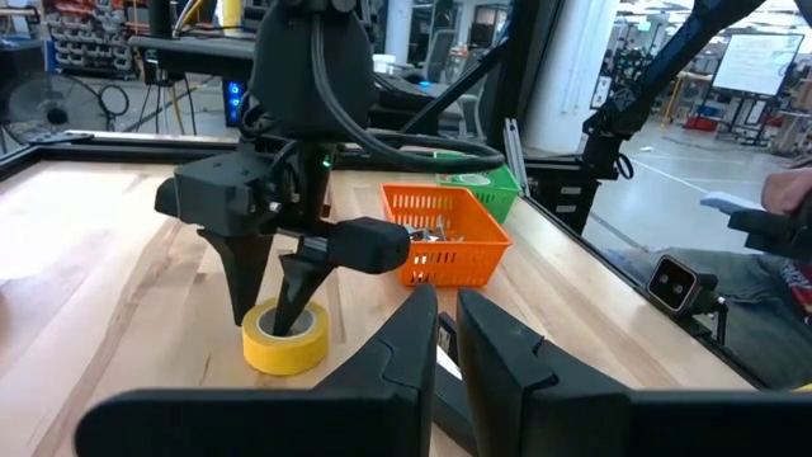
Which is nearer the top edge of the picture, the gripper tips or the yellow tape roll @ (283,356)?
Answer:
The gripper tips are nearer the top of the picture than the yellow tape roll @ (283,356).
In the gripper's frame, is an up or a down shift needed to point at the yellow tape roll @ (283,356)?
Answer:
Move down.
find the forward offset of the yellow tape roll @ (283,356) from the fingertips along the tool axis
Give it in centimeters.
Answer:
I'd say 13.8 cm.
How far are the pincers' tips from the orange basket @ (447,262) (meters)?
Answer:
My estimate: 0.282 m.
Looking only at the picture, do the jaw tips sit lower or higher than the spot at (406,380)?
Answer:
In the picture, the jaw tips appear higher than the spot at (406,380).
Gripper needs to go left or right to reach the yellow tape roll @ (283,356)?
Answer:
That's left.
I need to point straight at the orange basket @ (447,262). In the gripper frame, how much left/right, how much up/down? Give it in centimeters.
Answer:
Go 2.4 cm to the right and 10.5 cm down.
